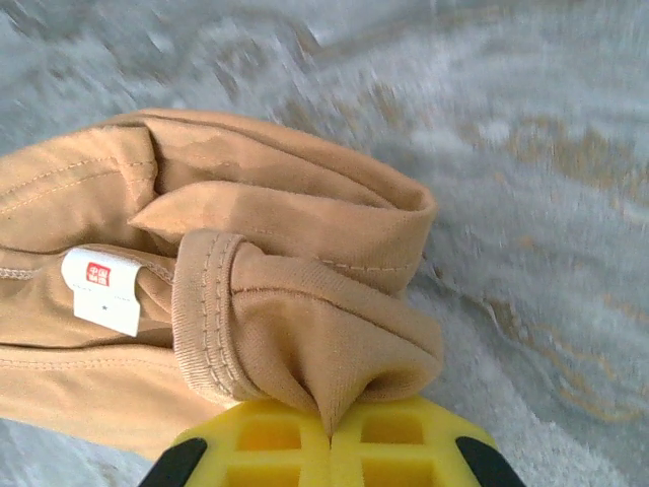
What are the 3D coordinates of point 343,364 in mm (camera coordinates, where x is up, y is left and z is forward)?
(-21, -3, 69)

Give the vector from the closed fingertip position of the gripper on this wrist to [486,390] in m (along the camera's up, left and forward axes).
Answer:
(-0.046, -0.088, 0.126)

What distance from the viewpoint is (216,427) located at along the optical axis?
67 mm

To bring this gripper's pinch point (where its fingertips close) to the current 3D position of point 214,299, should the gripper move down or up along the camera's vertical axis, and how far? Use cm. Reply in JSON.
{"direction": "up", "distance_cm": 2.5}

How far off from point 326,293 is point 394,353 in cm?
1.7

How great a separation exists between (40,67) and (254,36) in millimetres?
279

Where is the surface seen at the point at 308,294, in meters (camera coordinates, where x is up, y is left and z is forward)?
(-0.009, 0.003, 0.073)

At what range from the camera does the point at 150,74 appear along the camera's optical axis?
34.5 cm

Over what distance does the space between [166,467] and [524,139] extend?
0.741 feet

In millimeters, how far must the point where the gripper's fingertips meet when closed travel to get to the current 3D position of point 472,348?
156

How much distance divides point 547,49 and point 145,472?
1.375 feet

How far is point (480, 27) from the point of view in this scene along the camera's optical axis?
0.228 m

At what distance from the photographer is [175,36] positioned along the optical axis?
13.13 inches

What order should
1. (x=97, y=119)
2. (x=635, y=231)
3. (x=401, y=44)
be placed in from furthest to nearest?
(x=97, y=119) → (x=401, y=44) → (x=635, y=231)

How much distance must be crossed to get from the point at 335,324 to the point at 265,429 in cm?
2.3

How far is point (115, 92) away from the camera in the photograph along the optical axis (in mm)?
365

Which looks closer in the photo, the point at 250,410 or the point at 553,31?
the point at 250,410

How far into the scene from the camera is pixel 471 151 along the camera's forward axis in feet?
0.748

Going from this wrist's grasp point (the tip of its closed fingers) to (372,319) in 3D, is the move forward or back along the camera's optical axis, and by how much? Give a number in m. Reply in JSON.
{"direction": "back", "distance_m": 0.017}

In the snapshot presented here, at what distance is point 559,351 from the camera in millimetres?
205

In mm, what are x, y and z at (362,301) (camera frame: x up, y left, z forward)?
(-11, -7, 76)

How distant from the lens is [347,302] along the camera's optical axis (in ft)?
0.244

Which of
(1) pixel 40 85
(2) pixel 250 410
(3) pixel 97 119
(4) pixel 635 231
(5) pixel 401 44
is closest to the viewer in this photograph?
(2) pixel 250 410

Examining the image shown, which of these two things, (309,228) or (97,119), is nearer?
(309,228)

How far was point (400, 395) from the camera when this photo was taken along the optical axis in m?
0.076

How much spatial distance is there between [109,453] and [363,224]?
0.378 m

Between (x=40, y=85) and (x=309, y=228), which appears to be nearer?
(x=309, y=228)
